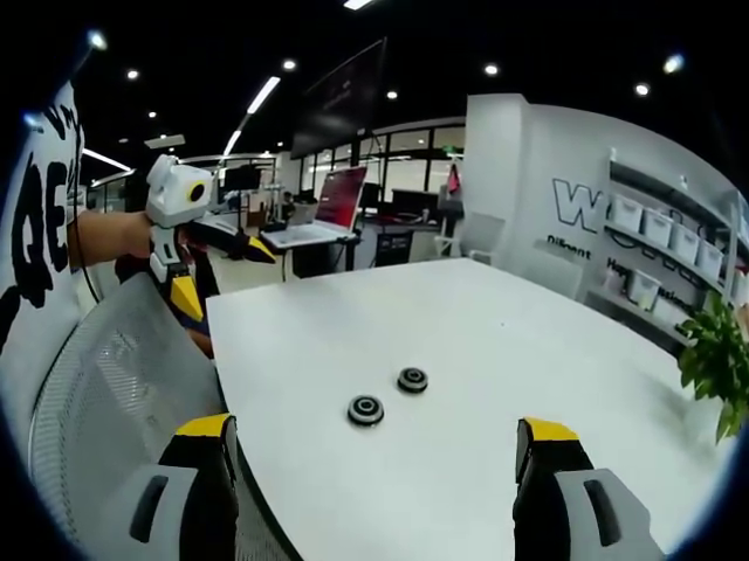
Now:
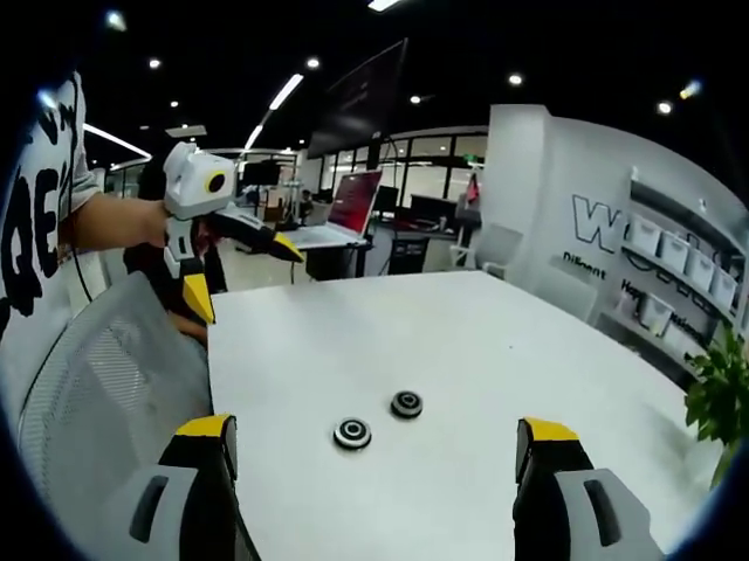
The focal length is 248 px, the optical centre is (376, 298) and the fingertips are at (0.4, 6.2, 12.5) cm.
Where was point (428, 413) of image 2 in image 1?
[433, 387]
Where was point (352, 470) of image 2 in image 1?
[368, 447]
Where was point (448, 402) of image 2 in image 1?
[451, 377]
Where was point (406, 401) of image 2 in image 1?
[412, 377]
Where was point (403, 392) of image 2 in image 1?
[408, 368]
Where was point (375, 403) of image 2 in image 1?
[382, 381]
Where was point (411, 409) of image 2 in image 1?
[417, 384]
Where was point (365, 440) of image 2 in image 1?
[378, 415]
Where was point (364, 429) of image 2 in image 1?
[376, 405]
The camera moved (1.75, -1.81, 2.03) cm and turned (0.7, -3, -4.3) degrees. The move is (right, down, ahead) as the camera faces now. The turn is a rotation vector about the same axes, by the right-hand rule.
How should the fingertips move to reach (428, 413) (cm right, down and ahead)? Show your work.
In image 1: (433, 387)
Lens distortion: too large to triangulate
Depth ≈ 31.7 cm
Right of the camera ≈ 7.3 cm
Down from the camera ≈ 16.1 cm
Offset = (right, down, depth) − fingertips = (7.3, 16.1, 31.7) − (0.4, 6.2, 12.5) = (6.9, 9.9, 19.2) cm
Between the fingers? no
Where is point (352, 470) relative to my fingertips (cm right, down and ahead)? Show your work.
In image 1: (368, 447)
Lens distortion: too large to triangulate
Depth ≈ 22.1 cm
Right of the camera ≈ -2.6 cm
Down from the camera ≈ 18.6 cm
Offset = (right, down, depth) − fingertips = (-2.6, 18.6, 22.1) − (0.4, 6.2, 12.5) = (-3.0, 12.4, 9.6) cm
Between the fingers? no
